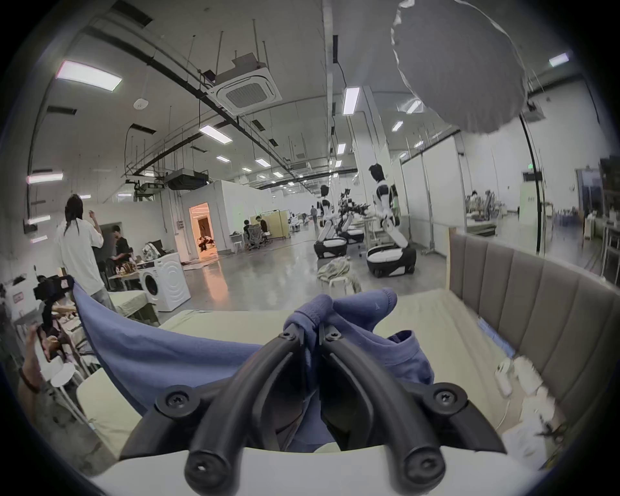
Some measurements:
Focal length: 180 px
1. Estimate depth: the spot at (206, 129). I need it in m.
It's 3.121 meters away.
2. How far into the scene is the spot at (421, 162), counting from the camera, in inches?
Estimated at 105.3 inches.
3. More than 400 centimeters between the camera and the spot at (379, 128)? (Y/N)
Y
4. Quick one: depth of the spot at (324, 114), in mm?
5768 millimeters.
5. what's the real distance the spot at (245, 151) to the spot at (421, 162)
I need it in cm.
The distance is about 667.7 centimeters.
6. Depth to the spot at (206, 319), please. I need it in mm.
1076 millimeters or so.
